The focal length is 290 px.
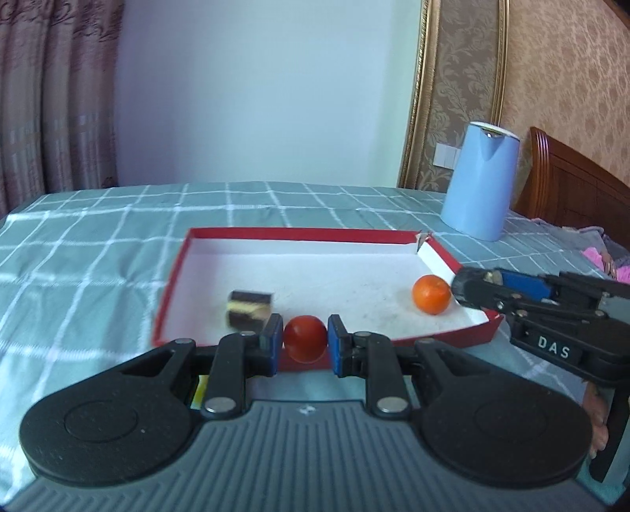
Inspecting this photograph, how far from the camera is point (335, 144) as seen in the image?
3.589 feet

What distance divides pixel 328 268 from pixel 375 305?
7.8cm

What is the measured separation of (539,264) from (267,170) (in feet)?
3.25

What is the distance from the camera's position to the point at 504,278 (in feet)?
0.64

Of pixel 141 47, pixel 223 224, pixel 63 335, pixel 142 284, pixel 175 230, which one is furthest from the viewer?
pixel 141 47

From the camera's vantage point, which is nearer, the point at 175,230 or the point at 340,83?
the point at 175,230

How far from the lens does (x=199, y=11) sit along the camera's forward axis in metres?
0.81

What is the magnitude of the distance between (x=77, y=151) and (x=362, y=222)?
3.588 feet

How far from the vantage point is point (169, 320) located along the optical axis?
218 millimetres

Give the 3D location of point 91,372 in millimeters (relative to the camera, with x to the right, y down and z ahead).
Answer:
(-166, 94, 165)

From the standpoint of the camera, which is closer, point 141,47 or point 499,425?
point 499,425

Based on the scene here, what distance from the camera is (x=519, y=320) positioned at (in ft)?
0.43

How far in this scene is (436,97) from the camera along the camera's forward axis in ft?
2.96

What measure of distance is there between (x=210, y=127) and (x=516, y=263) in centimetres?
109.8

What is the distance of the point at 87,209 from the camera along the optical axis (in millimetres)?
405

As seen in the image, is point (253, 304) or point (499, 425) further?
point (253, 304)

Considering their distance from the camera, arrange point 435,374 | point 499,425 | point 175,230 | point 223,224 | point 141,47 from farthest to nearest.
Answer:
point 141,47
point 223,224
point 175,230
point 435,374
point 499,425

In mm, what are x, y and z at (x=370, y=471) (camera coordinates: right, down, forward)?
(12, 40, 41)

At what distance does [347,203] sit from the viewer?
582 mm

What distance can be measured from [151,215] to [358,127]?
88.6 cm

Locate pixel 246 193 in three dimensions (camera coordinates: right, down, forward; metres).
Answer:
(-0.119, -0.110, 0.562)

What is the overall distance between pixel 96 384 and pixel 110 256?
0.32 m

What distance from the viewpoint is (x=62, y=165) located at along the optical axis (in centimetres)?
68.9
